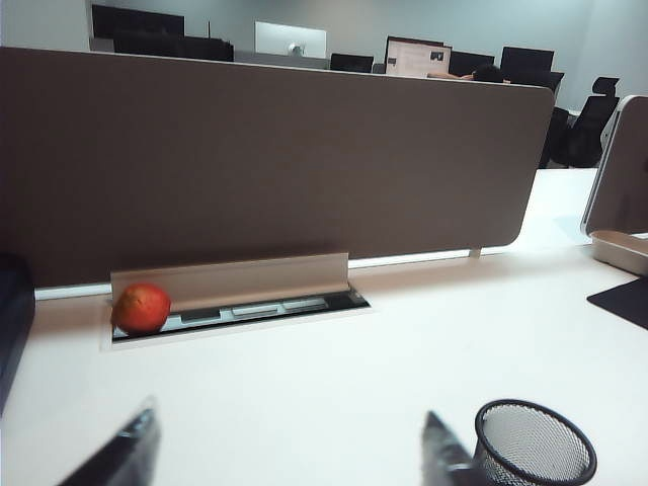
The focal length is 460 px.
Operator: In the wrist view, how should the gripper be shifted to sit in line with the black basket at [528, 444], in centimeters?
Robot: 17.5 right, then 26.5 down
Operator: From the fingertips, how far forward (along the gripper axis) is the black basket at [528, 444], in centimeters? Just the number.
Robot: 20.1
